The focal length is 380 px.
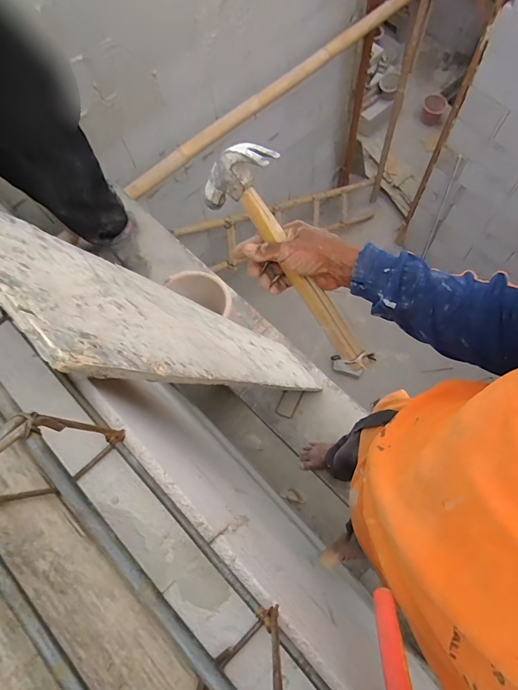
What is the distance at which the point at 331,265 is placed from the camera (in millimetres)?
449

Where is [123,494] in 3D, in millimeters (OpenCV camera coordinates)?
(-115, 130, 324)

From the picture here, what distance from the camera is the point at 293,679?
261mm

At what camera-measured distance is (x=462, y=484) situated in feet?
0.78

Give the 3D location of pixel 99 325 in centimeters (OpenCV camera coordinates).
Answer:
(-15.9, -1.7, 40.1)

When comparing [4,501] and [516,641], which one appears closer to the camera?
[516,641]

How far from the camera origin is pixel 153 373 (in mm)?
409

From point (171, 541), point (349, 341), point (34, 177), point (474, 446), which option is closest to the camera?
point (474, 446)

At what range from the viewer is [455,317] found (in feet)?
1.33

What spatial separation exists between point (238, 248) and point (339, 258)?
13.8cm

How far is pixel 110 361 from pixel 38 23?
2.17m

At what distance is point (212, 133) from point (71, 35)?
0.72 metres

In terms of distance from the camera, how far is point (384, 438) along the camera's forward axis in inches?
18.43

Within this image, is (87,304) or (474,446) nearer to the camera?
(474,446)

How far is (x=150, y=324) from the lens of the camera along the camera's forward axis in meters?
0.52

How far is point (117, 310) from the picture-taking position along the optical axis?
1.527 ft

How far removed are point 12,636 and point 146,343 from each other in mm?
311

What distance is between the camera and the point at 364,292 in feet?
1.50

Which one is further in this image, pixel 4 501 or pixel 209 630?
pixel 209 630

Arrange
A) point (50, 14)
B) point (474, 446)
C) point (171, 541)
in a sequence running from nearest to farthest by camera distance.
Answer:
point (474, 446) → point (171, 541) → point (50, 14)

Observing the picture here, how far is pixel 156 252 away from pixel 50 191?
2.389 feet

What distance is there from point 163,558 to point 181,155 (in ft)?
7.41

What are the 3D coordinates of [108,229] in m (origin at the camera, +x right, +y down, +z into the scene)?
(-0.522, -0.394, 1.423)
